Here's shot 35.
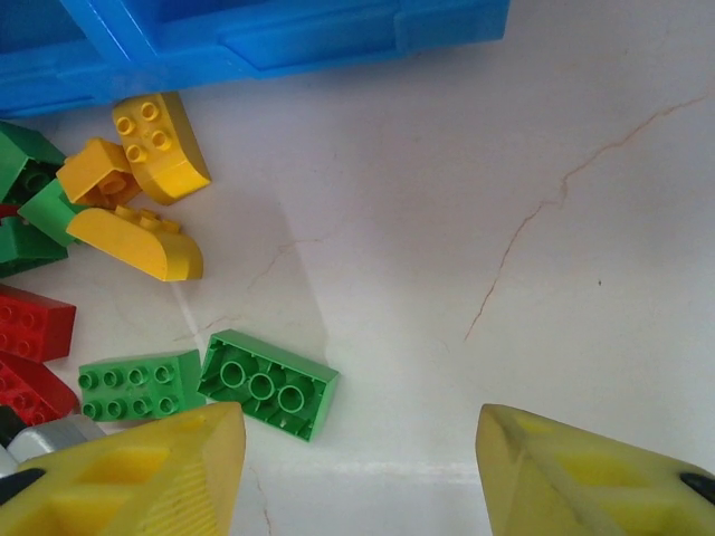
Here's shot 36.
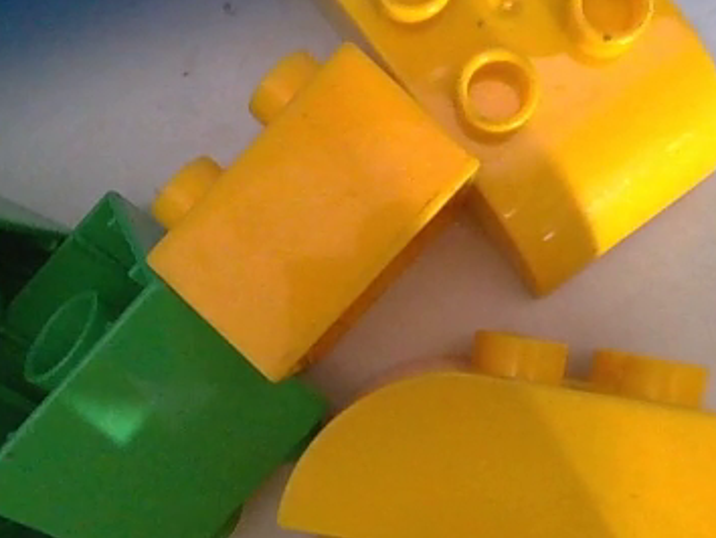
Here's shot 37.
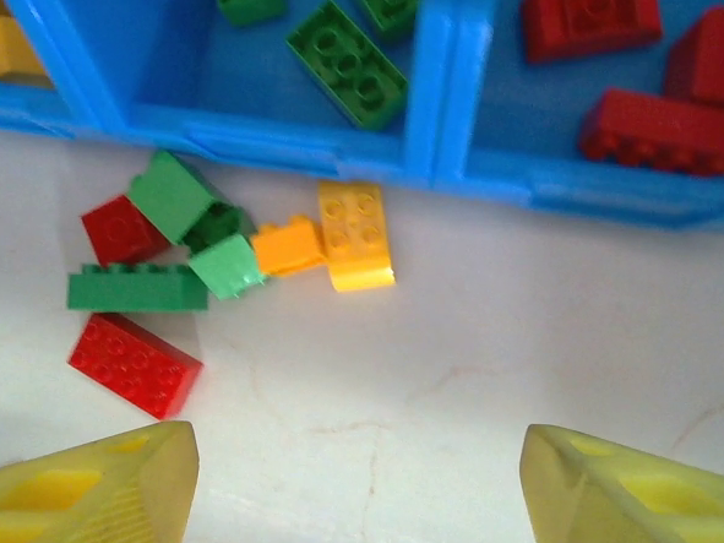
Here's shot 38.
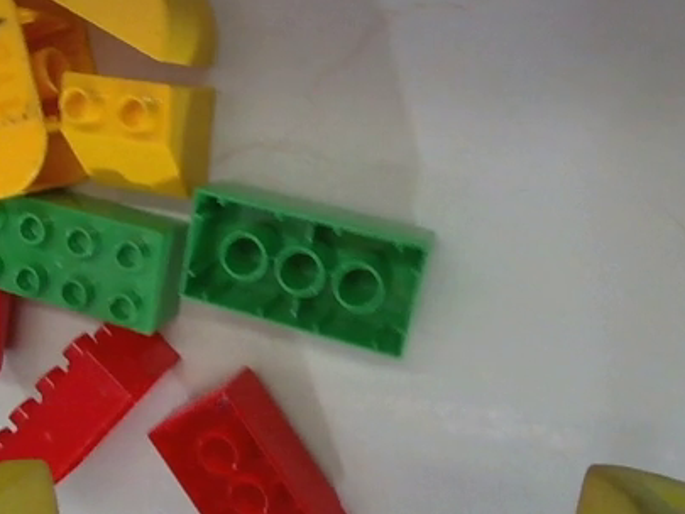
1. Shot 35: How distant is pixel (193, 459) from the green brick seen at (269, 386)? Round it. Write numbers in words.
Fifteen centimetres.
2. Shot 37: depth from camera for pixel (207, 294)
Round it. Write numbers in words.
Twenty-six centimetres.
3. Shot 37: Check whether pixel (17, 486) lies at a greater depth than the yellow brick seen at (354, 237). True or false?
False.
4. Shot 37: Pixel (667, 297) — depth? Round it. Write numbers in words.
Twenty-four centimetres.
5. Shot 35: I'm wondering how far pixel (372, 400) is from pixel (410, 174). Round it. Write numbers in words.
Eleven centimetres.
